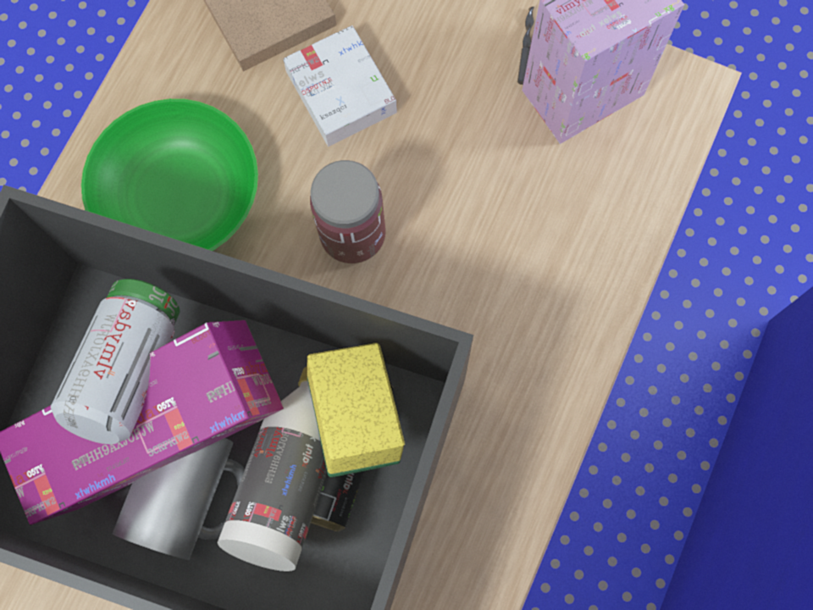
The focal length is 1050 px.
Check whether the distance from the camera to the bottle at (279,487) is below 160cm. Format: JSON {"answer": true}
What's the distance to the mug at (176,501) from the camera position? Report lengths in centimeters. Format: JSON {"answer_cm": 83.5}
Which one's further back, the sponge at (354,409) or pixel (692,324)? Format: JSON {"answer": "pixel (692,324)"}
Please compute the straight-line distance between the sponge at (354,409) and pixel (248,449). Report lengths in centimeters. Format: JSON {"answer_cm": 17.3}
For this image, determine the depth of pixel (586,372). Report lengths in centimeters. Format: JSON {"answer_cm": 93.8}
